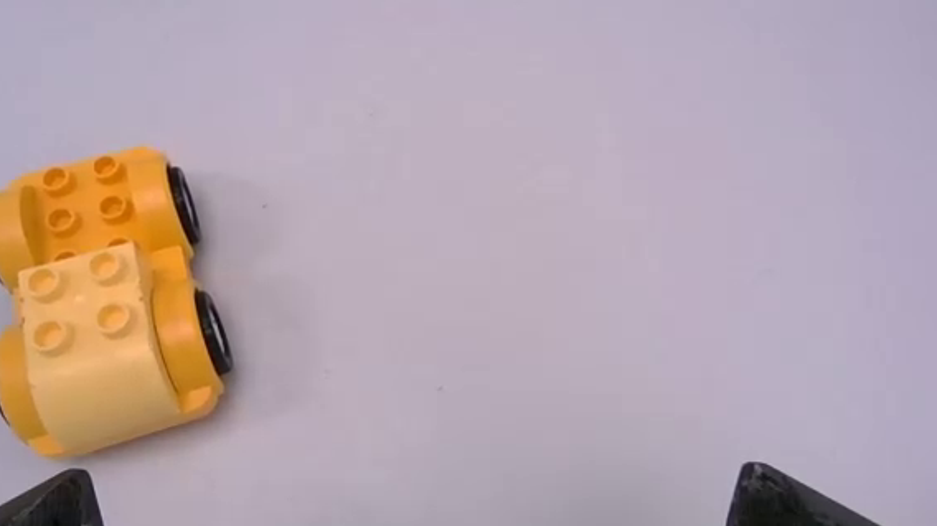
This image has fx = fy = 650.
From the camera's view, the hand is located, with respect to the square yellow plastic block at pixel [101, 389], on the right.
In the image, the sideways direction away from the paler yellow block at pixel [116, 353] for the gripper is right.
